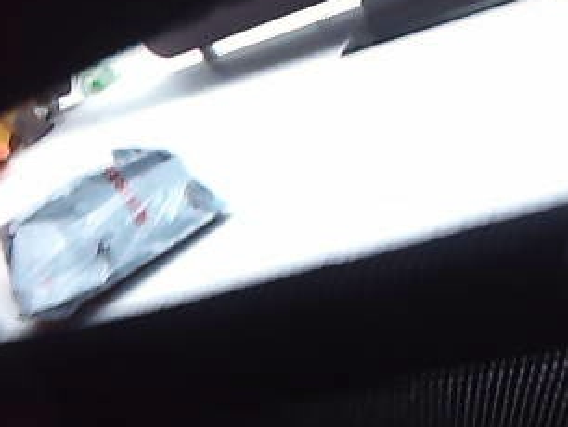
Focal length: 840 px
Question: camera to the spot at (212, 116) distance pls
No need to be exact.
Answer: 44in

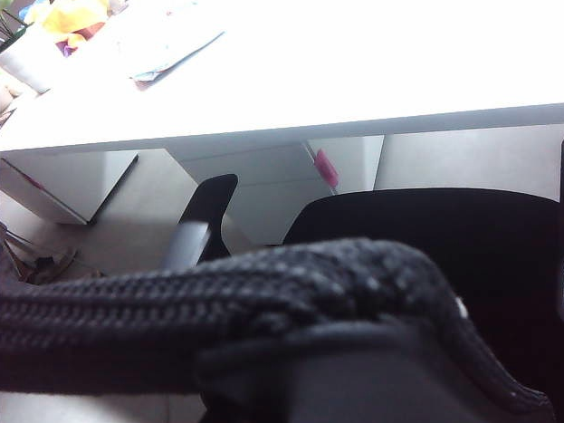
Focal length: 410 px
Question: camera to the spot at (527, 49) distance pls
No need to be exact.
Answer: 16in

